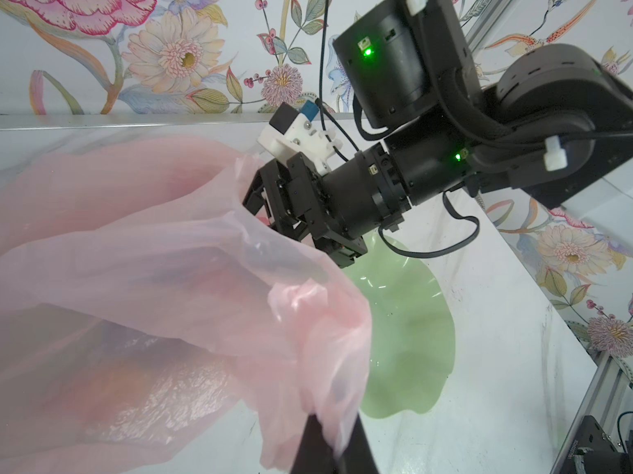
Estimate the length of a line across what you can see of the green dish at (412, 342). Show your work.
True span ≈ 20.3 cm
Edges: (392, 252), (413, 410)
Span in pixels = sqrt((413 - 392)^2 + (410 - 252)^2) = 159 px
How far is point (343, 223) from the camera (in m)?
0.215
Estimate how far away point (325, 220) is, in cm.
19.1
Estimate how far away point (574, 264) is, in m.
0.649
